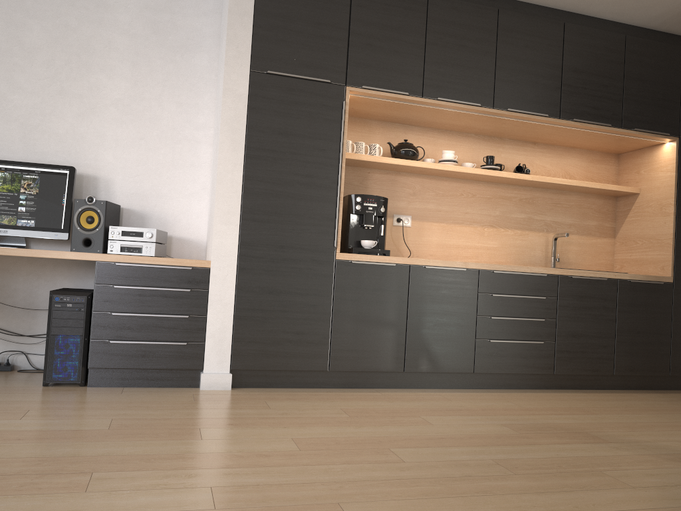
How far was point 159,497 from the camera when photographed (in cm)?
179

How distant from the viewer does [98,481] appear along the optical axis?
1.89m

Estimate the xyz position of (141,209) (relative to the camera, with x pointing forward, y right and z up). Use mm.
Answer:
(3913, -1321, 307)

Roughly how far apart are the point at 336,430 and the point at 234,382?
3.39 ft

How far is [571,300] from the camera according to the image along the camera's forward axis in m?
4.14

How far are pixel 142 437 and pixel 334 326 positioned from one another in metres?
1.50

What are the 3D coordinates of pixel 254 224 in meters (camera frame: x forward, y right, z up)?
(3.53, -0.51, 0.18)

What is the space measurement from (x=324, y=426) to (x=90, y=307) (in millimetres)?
1529

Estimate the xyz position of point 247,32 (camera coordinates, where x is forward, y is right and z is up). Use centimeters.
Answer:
(353, -56, 133)

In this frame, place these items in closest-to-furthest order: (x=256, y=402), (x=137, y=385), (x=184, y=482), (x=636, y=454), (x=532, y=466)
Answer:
(x=184, y=482)
(x=532, y=466)
(x=636, y=454)
(x=256, y=402)
(x=137, y=385)

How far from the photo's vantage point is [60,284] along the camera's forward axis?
12.4 ft

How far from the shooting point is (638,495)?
81.4 inches

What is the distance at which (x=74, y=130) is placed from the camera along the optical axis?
3807mm

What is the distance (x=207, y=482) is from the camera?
6.38 feet

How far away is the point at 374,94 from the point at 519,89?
3.48 feet

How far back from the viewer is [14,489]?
1786mm

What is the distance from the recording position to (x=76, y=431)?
2430 millimetres

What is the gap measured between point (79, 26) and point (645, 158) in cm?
428

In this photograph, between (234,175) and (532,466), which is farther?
(234,175)

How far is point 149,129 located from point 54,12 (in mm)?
925

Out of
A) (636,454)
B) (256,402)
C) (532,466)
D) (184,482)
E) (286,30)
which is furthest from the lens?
(286,30)

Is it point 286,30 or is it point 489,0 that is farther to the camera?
point 489,0

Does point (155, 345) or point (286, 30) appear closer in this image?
point (155, 345)
